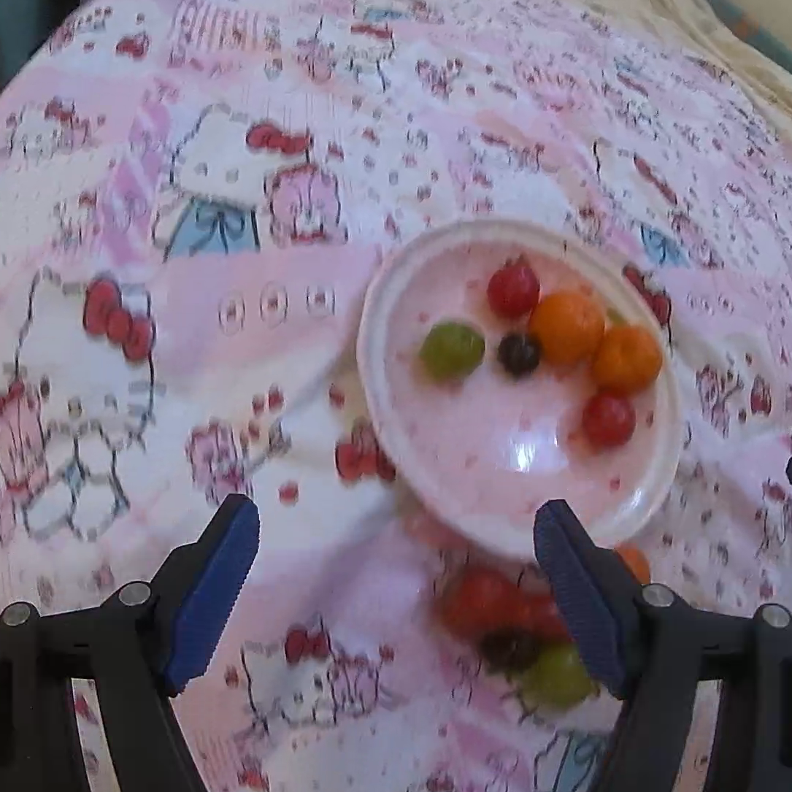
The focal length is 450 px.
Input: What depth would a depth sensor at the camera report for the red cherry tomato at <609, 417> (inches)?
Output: 8.9
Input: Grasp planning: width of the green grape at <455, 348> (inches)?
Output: 1.3
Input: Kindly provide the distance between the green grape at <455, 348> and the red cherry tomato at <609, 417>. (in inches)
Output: 3.7
